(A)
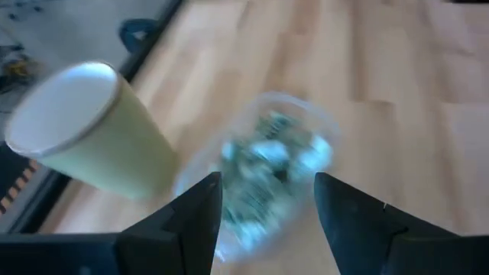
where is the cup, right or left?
left
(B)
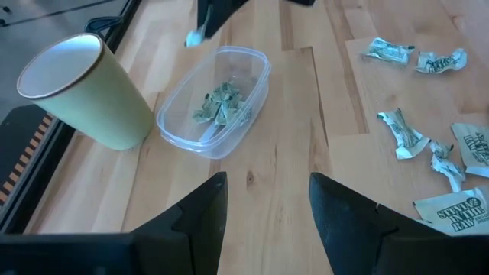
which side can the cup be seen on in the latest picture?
left
